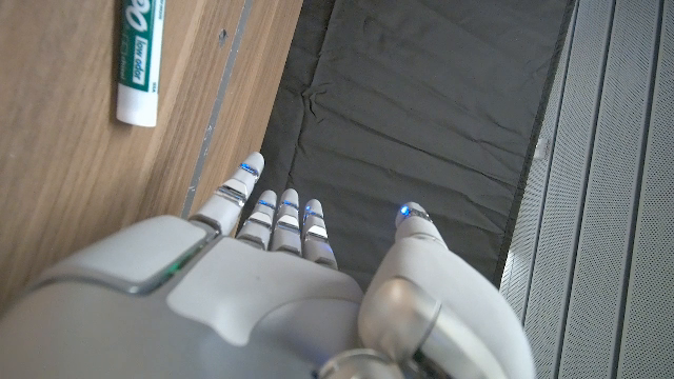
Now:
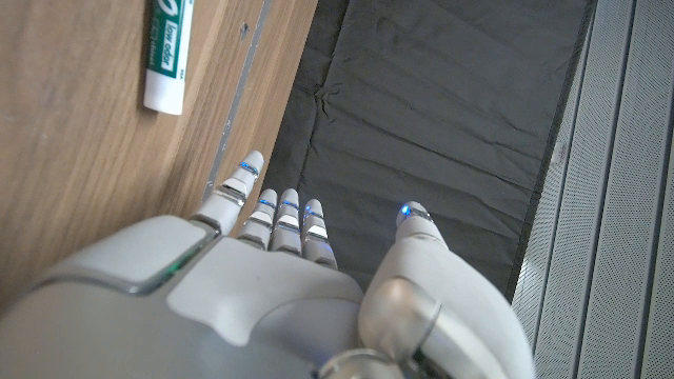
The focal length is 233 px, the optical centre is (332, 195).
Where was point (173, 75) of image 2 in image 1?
[145, 89]
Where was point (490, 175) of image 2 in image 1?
[475, 172]
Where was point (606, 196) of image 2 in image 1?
[587, 191]
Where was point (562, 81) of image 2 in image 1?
[544, 80]
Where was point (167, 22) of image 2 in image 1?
[137, 38]
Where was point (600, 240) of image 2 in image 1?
[582, 234]
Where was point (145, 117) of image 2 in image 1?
[119, 130]
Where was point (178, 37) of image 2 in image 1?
[149, 52]
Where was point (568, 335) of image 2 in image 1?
[551, 329]
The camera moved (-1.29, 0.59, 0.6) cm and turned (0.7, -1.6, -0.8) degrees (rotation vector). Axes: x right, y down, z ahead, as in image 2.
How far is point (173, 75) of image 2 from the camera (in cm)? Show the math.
Same point in image 1: (145, 89)
Lens distortion: small, but non-square pixels can throw off triangulation
Estimated depth ≈ 12.6 cm
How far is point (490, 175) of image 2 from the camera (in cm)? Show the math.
Same point in image 1: (475, 172)
Lens distortion: small
Without the rotation = (475, 172) rotated by (-0.7, 1.6, 0.8) degrees = (484, 177)
Parallax in x = 484 - 490 = -6 px, too small to triangulate
Estimated depth ≈ 75.3 cm
